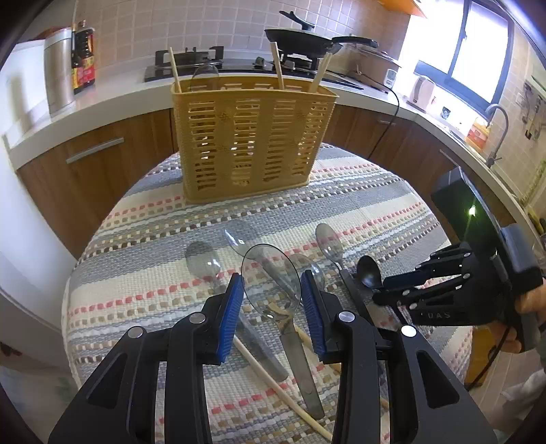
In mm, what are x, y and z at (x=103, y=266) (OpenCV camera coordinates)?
(-195, 47, 180)

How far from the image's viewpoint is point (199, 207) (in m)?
0.256

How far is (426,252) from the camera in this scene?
10.75 inches

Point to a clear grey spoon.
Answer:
(273, 283)

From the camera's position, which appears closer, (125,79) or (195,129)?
(195,129)

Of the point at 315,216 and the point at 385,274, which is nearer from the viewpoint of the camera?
the point at 385,274

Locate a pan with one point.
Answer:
(300, 38)

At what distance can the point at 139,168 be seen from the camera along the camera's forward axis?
0.388 metres

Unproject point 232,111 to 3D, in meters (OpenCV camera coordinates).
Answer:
(-0.039, -0.111, 0.179)

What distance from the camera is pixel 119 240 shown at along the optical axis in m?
0.204

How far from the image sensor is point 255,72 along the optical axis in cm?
42.7

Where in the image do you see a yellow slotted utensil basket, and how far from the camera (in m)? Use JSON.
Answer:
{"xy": [251, 137], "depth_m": 0.211}

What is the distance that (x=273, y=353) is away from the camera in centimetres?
16.5

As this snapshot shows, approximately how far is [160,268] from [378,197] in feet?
1.137

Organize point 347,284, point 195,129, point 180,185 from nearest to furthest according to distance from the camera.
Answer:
point 195,129, point 347,284, point 180,185

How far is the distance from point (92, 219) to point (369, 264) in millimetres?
602

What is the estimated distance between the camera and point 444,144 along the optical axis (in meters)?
0.670

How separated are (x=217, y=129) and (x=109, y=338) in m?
0.238

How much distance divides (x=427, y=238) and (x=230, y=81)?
38.7 centimetres

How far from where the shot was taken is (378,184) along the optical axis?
35.9 cm
